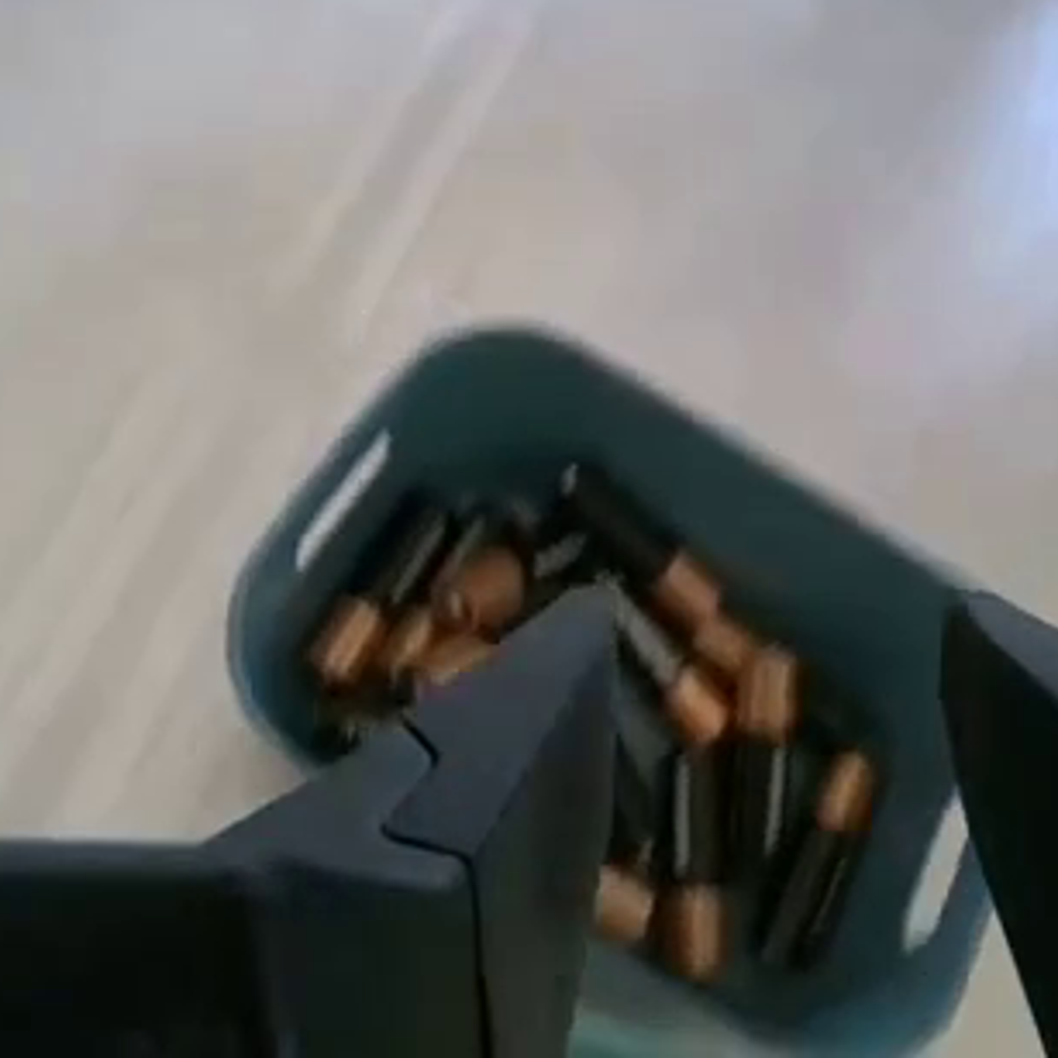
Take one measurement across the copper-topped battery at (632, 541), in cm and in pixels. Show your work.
Real size ≈ 4.9 cm
Opposite edges: (564, 472), (710, 619)
Size in pixels = √((710 - 564)² + (619 - 472)²) = 207 px
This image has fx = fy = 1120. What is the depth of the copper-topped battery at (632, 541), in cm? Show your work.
Distance from the camera = focal length · real size / size in pixels = 1120 · 4.9 / 207 = 26.5 cm
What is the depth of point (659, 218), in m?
0.341
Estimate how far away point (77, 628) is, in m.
0.244
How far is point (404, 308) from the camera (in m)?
0.302
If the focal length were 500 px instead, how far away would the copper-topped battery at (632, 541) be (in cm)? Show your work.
Distance from the camera = focal length · real size / size in pixels = 500 · 4.9 / 207 = 11.8 cm
